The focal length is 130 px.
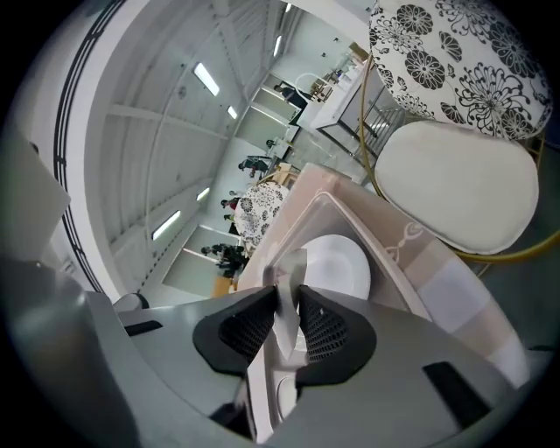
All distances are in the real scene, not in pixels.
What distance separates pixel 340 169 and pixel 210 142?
12.202ft

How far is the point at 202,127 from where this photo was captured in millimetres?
2442

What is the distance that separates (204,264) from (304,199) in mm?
4565

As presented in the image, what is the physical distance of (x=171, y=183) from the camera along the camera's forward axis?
7.574ft

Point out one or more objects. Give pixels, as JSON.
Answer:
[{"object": "plate", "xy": [343, 266]}]

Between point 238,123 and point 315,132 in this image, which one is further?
point 238,123

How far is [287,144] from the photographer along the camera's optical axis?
14.672ft

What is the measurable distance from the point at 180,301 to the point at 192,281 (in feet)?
2.337

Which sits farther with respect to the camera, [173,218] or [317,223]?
[173,218]

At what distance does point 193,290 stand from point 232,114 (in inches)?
200.60

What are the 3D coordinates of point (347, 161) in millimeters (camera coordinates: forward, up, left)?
(1532, 786, -809)

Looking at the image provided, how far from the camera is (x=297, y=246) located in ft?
0.697

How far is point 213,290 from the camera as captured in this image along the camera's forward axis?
3.159 m

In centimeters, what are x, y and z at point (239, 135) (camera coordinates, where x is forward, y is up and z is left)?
(431.9, 328.3, 173.0)

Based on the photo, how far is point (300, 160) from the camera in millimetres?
3257

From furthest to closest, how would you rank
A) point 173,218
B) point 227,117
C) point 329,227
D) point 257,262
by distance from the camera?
point 227,117 → point 173,218 → point 257,262 → point 329,227

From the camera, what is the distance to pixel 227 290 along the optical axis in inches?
124.41

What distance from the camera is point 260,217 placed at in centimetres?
72.7
